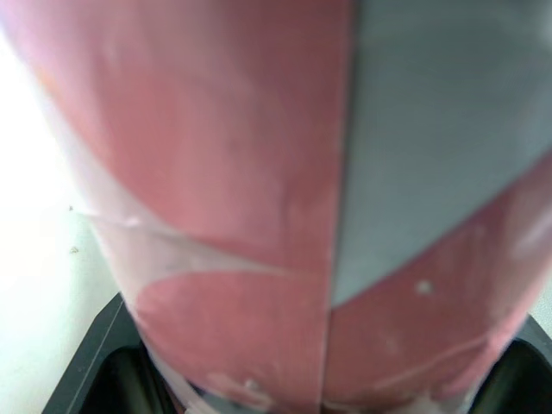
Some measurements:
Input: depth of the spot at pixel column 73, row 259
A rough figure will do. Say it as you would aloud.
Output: Thirteen centimetres.
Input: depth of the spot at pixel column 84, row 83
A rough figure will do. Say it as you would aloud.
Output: Six centimetres.
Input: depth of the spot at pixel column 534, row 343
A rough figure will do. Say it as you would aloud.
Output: Six centimetres.
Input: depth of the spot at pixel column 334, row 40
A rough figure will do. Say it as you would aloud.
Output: Five centimetres.
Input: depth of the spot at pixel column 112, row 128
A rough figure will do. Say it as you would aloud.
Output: Six centimetres.
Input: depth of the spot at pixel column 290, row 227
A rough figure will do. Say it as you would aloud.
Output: Five centimetres.
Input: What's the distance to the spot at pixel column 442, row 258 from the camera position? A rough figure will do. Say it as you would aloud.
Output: Six centimetres.
